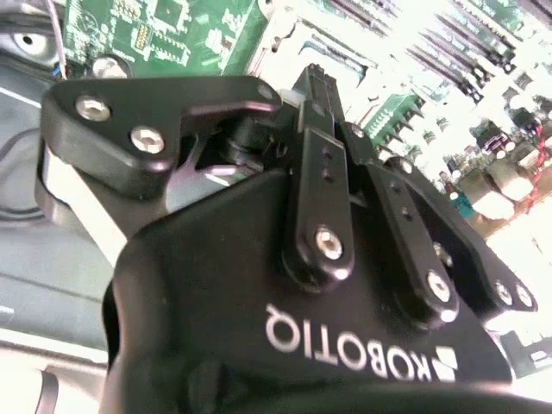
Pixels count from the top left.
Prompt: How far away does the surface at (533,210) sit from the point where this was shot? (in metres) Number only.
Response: 0.228

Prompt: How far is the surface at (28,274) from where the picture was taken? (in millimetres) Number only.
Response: 152

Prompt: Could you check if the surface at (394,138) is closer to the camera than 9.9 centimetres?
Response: No.

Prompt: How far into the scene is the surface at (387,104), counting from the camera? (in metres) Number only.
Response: 0.218

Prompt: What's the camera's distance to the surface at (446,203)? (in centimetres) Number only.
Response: 10.6

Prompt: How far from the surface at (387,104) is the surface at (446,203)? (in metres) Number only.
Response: 0.130

